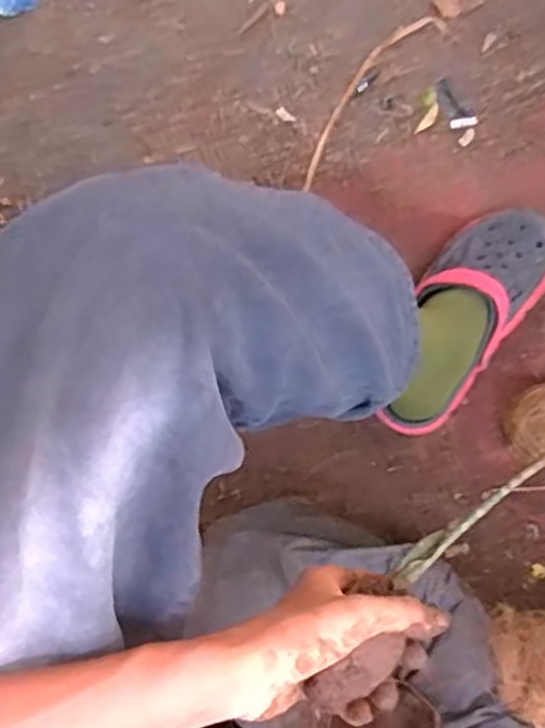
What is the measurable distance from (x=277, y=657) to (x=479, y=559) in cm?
37.5

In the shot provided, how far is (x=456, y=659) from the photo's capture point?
625 mm

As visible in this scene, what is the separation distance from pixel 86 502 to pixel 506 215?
56.5 cm

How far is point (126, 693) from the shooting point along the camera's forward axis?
0.386 meters

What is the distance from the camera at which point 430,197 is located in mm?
870

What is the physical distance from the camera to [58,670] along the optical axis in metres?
0.388

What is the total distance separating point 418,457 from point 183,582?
0.404 meters

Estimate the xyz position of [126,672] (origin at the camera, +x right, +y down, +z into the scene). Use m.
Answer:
(-0.074, 0.158, 0.390)

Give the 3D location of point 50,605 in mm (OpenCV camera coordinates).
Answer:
(-110, 123, 390)

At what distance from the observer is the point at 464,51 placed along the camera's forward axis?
0.929m

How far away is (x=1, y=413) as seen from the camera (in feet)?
1.150

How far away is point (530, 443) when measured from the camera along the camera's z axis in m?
0.711

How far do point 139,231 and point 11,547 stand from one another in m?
0.152

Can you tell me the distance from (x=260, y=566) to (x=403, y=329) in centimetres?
23.1

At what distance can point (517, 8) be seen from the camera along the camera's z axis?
943mm

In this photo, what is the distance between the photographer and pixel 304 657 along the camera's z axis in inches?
15.99

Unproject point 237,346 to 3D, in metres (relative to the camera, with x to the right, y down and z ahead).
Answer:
(-0.017, -0.006, 0.413)
